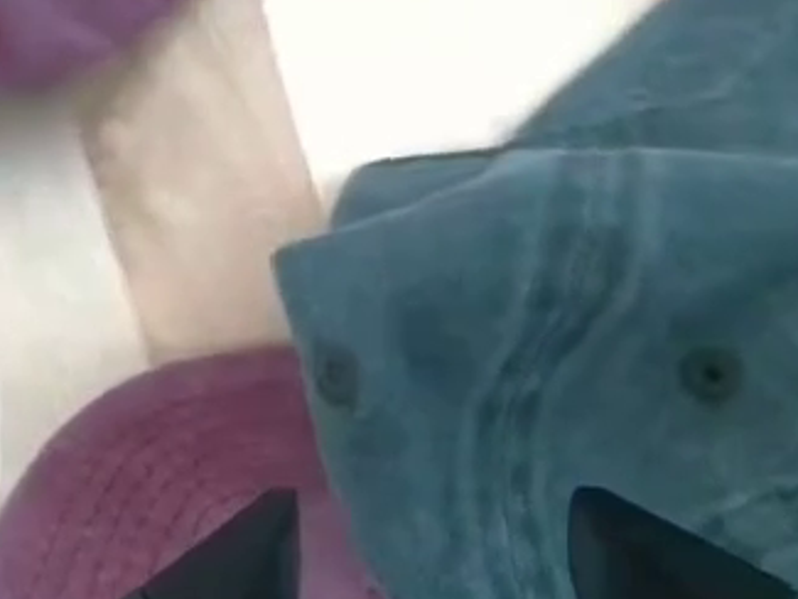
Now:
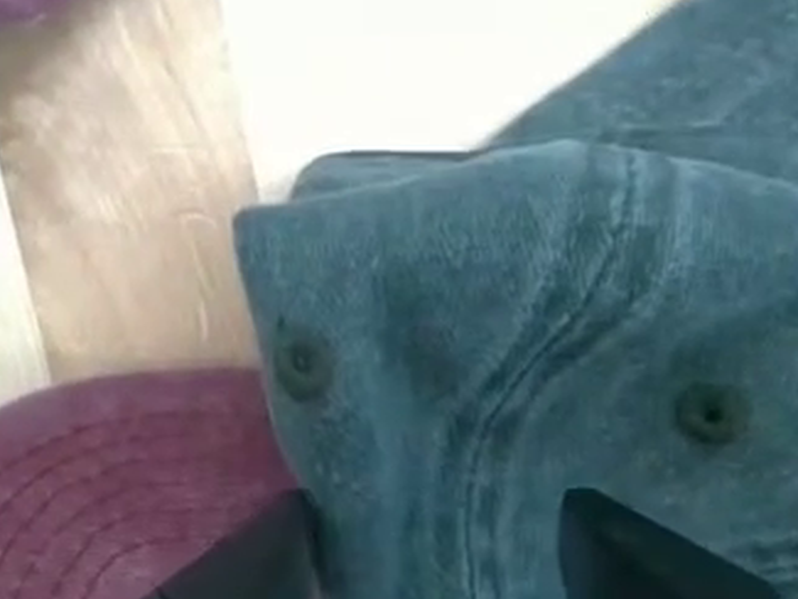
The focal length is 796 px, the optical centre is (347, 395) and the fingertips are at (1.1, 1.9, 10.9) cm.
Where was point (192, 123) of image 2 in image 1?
[253, 132]
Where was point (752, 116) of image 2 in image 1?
[756, 83]
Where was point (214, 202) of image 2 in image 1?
[277, 200]
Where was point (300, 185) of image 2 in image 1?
[343, 197]
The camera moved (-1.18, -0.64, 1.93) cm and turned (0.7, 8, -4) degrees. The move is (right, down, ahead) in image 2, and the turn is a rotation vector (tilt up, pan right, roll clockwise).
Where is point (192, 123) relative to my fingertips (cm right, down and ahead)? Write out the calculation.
In image 1: (253, 132)
Lens distortion: small
With the camera's turn undone = (253, 132) rotated by (-0.7, -8, 4) degrees = (157, 126)
Parallax in x = 157 - 192 = -35 px
Pixels from centre = 157 - 347 = -190 px
Depth = (focal length * move right - pixels from centre * move ahead) / parallax = (796 * (-1.18) - (-190) * 1.93) / (-35) = (-939.28 - (-366.7)) / (-35) = -572.58 / (-35) = 16.4 cm
Right of the camera = (x - centre x) * depth / focal length = (192 - 347) * 16.4 / 796 = -3.2 cm
Down from the camera = (y - centre y) * depth / focal length = (123 - 395) * 16.4 / 796 = -5.6 cm
Offset = (right, down, depth) - fingertips = (-3.2, -5.6, 16.4) - (1.1, 1.9, 10.9) = (-4.3, -7.5, 5.5) cm
If I closed now, would that point be between the fingertips? no
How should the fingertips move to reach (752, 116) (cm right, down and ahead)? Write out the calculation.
In image 1: (756, 83)
Lens distortion: small
With the camera's turn undone = (756, 83) rotated by (-0.7, -8, 4) degrees = (641, 136)
Parallax in x = 641 - 752 = -111 px
Pixels from centre = 641 - 347 = 294 px
Depth = (focal length * move right - pixels from centre * move ahead) / parallax = (796 * (-1.18) - 294 * 1.93) / (-111) = (-939.28 - 567.42) / (-111) = -1506.7 / (-111) = 13.6 cm
Right of the camera = (x - centre x) * depth / focal length = (752 - 347) * 13.6 / 796 = 6.9 cm
Down from the camera = (y - centre y) * depth / focal length = (116 - 395) * 13.6 / 796 = -4.8 cm
Offset = (right, down, depth) - fingertips = (6.9, -4.8, 13.6) - (1.1, 1.9, 10.9) = (5.8, -6.7, 2.7) cm
If I closed now, would that point be between the fingertips? no
